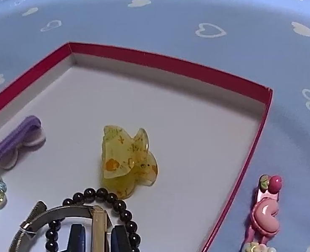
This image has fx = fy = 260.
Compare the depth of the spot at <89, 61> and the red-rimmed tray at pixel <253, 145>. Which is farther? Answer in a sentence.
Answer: Of the spot at <89, 61> and the red-rimmed tray at pixel <253, 145>, the one sitting further away is the spot at <89, 61>.
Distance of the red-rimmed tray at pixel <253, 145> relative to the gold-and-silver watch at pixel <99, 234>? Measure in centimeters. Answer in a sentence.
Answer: The straight-line distance between the gold-and-silver watch at pixel <99, 234> and the red-rimmed tray at pixel <253, 145> is 10.6 centimeters.
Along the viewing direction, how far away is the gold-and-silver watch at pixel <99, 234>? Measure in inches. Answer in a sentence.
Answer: From the lens, the gold-and-silver watch at pixel <99, 234> is about 4.5 inches away.
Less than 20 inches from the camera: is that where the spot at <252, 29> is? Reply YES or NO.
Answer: YES
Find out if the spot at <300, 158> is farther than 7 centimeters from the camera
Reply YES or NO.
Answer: YES
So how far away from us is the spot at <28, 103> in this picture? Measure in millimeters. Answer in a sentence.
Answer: The distance from the camera to the spot at <28, 103> is 237 millimeters.
